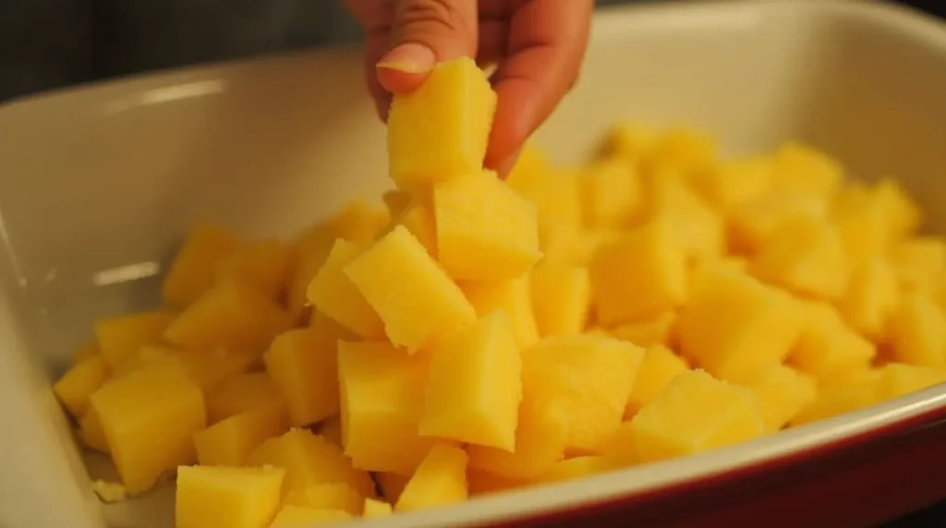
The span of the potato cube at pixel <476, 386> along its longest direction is 26 mm.
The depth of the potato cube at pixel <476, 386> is 282 mm.
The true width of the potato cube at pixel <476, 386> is 18 mm.
